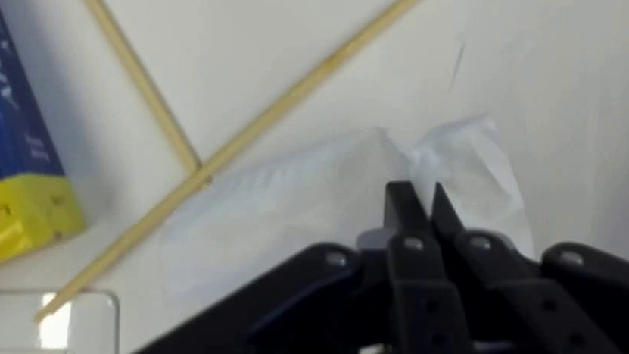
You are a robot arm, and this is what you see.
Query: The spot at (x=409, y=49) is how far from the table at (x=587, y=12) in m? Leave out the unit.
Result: 0.080
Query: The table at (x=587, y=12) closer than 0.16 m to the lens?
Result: no
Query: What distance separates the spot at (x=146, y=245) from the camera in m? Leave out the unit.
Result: 0.230
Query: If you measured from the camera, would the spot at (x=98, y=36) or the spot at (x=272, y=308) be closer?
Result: spot at (x=272, y=308)
